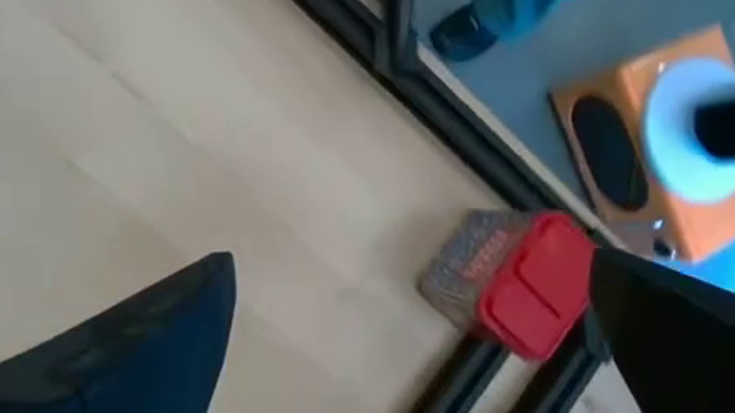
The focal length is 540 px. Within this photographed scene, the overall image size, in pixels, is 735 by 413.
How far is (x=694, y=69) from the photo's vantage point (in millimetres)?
1108

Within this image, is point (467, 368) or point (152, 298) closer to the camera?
point (152, 298)

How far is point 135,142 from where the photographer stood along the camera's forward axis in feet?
0.924

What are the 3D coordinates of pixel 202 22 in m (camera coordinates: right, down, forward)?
(-0.090, -0.100, 0.290)

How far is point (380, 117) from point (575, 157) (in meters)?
1.130

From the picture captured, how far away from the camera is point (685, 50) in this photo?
3.692ft

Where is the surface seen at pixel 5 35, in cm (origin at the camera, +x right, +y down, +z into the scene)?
(-18.1, -8.5, 26.4)

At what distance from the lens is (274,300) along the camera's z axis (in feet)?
0.991

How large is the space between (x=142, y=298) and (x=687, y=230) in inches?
49.34

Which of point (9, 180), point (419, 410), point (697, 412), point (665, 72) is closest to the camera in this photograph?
point (697, 412)

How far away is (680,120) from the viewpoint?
110.4 centimetres

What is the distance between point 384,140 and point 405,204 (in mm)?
40

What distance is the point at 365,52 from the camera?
0.304 metres

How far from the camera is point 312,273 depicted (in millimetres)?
308

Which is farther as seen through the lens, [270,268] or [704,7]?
[704,7]

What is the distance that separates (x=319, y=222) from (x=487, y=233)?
0.094 m

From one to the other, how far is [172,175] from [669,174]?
42.81 inches

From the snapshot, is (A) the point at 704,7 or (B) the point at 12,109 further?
(A) the point at 704,7

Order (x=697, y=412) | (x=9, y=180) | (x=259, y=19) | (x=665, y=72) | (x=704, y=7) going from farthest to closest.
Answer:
(x=704, y=7)
(x=665, y=72)
(x=259, y=19)
(x=9, y=180)
(x=697, y=412)

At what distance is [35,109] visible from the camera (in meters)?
0.268

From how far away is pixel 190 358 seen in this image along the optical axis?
8.4cm

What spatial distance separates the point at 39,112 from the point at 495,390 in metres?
0.295

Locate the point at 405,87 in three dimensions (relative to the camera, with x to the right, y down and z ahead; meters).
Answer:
(0.022, -0.068, 0.307)
